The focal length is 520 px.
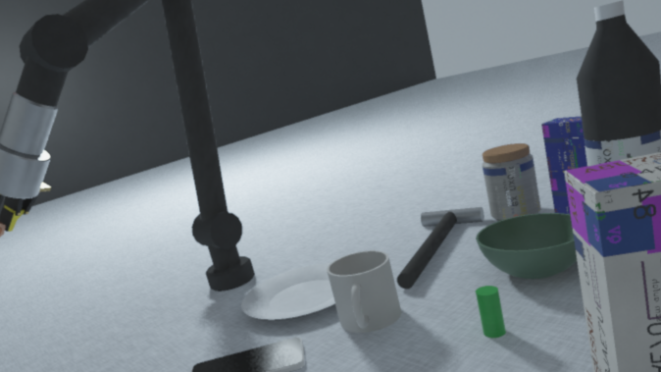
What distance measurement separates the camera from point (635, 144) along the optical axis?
25.29 inches

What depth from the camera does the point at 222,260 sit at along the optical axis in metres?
0.918

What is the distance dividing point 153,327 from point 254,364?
287 millimetres

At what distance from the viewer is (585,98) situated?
666 mm

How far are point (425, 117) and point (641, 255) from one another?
240.6cm

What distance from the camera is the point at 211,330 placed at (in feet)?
2.507

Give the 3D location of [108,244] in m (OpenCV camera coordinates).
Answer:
(-0.672, 0.178, 1.546)

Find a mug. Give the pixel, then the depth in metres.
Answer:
(366, 289), 0.638 metres

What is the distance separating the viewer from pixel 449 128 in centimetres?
214.8

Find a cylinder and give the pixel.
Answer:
(490, 311)

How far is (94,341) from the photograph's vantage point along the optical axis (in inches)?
32.63

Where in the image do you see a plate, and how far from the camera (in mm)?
(290,293), 819 mm

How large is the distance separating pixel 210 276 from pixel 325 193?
2.089 feet

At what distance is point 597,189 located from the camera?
14.12 inches

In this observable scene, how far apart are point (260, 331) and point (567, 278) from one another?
0.407 metres

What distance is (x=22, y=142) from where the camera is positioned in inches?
25.81

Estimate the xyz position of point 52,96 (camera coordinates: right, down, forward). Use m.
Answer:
(-0.358, -0.114, 0.661)

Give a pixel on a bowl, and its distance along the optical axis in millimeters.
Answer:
[529,239], 761 millimeters
